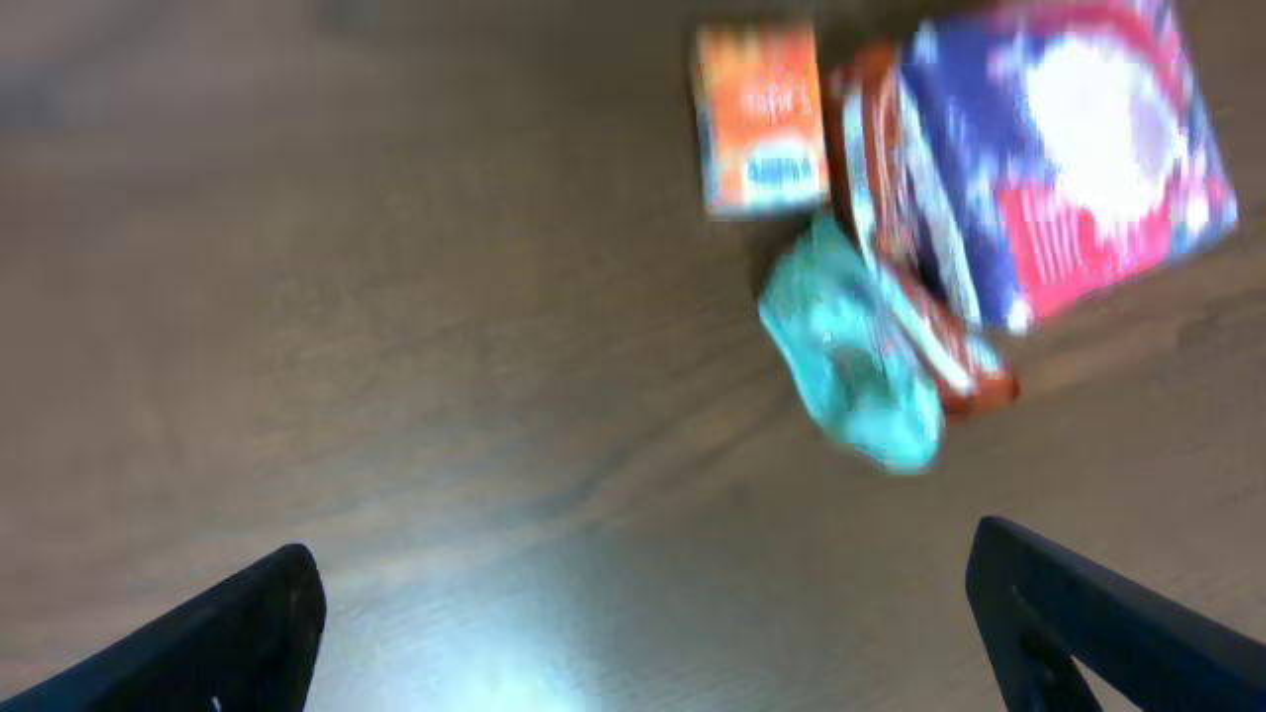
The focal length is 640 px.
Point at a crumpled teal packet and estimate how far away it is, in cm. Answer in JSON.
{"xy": [853, 366], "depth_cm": 28.5}
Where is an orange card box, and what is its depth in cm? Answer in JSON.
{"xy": [758, 119], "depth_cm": 27.7}
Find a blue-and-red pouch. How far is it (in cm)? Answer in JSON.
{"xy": [1071, 161], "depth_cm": 25.8}
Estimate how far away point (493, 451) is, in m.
0.296
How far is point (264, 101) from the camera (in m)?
0.279
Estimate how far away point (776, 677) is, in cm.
31.7
